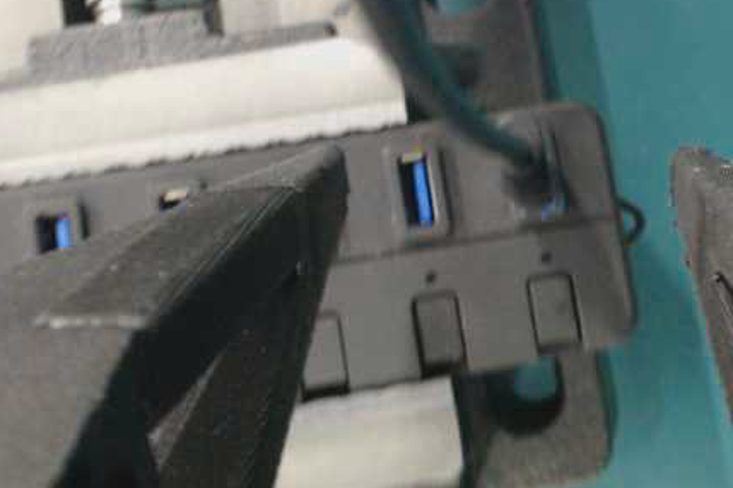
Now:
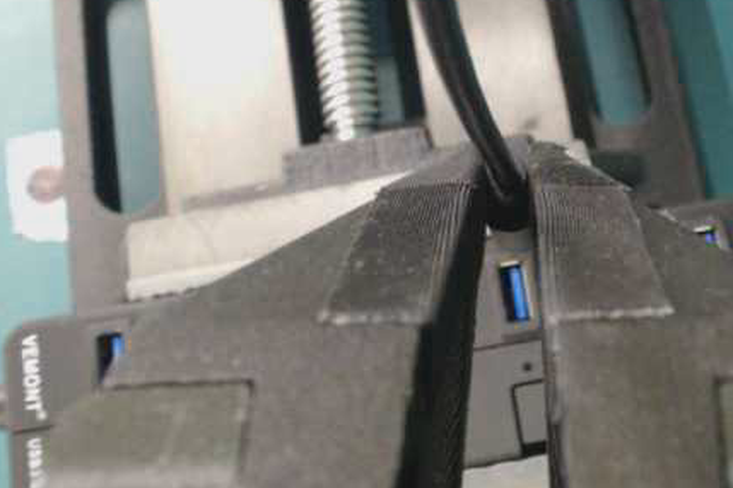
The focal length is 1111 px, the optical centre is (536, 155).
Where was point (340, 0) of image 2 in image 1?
out of view
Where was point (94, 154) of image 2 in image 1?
out of view
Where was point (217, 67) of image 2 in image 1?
out of view
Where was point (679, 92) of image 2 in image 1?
out of view
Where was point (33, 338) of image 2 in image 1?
out of view
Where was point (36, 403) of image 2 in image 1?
out of view
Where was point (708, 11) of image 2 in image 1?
out of view
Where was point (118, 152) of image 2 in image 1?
out of view
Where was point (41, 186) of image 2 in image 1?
out of view
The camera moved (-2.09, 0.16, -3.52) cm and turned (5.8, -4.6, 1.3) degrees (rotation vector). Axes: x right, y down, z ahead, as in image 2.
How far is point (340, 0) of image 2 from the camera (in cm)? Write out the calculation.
In image 1: out of view, so can't triangulate
Depth ~ 26.5 cm
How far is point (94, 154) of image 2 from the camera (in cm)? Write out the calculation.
In image 1: out of view, so can't triangulate
Depth ~ 28.9 cm
